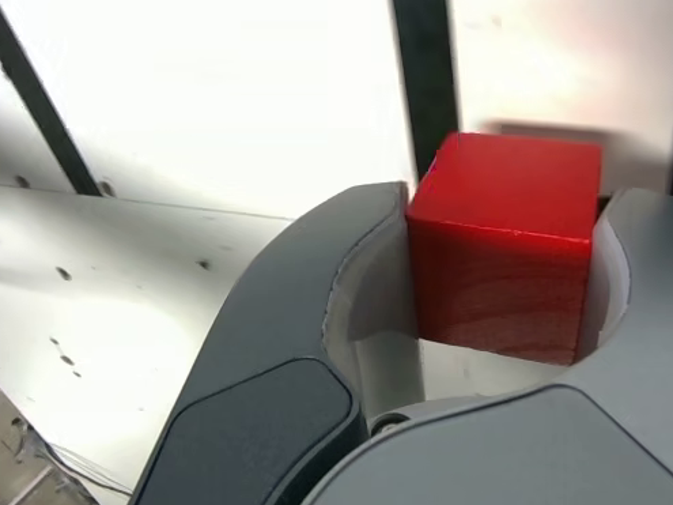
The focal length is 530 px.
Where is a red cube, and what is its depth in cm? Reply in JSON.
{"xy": [501, 217], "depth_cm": 10.9}
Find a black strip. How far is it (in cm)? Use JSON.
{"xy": [2, 38], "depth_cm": 22.1}
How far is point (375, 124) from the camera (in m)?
0.178
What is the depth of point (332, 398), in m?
0.070
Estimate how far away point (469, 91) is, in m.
0.159
